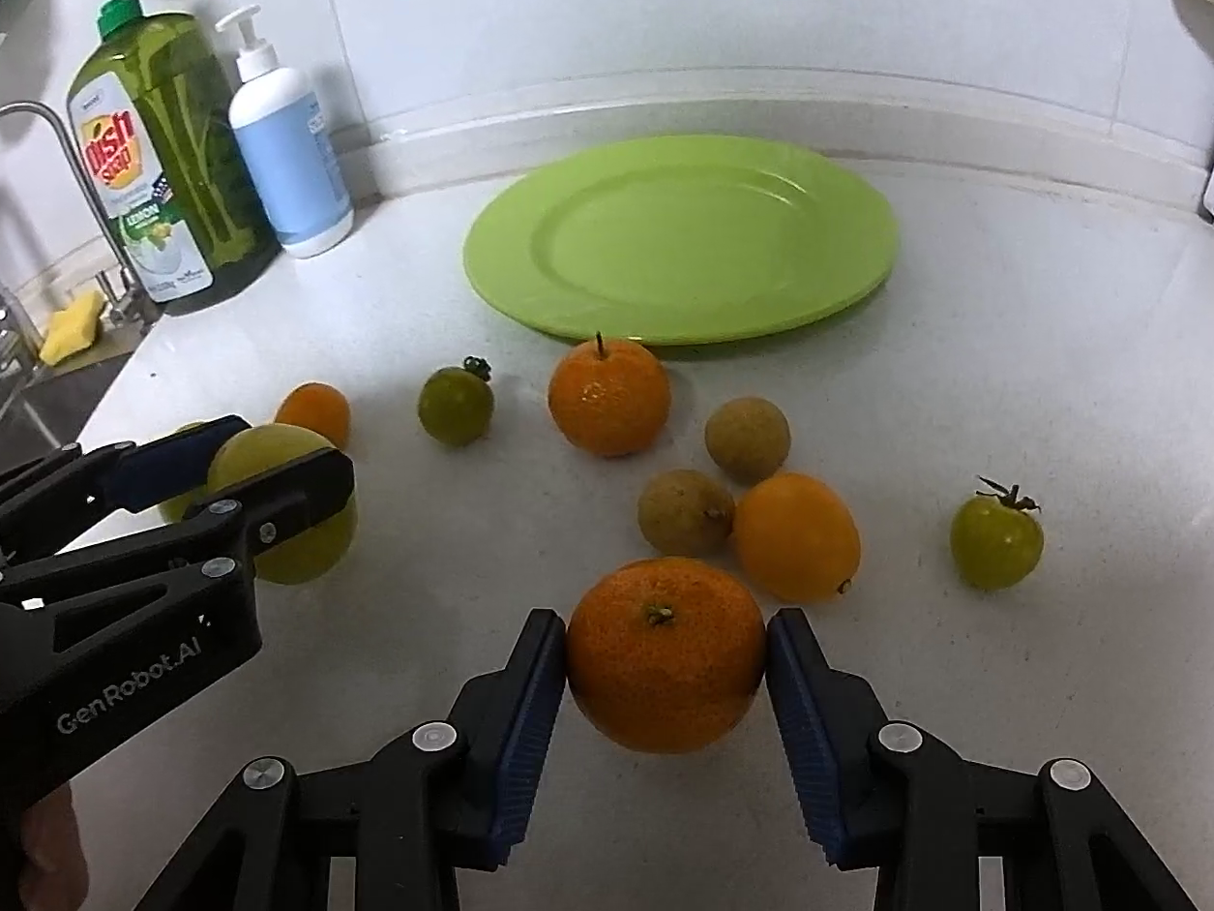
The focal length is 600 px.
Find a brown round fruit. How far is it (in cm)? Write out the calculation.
Position in the image: (687, 512)
Opposite edges: (636, 513), (733, 513)
Apparent size = 733 - 636 = 97 px
Real size ≈ 2.8 cm
Depth = focal length · real size / apparent size = 600 · 2.8 / 97 = 17.3 cm
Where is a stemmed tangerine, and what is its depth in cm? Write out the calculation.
Position in the image: (609, 399)
Opposite edges: (549, 387), (670, 409)
Apparent size = √((670 - 549)² + (409 - 387)²) = 123 px
Real size ≈ 4.1 cm
Depth = focal length · real size / apparent size = 600 · 4.1 / 123 = 20.0 cm
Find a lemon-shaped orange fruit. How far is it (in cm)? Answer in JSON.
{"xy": [798, 536], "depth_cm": 15.4}
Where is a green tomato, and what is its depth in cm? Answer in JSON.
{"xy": [996, 539], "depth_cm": 15.1}
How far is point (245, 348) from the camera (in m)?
0.284
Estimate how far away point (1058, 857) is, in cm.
4.9
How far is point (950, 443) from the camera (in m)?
0.203
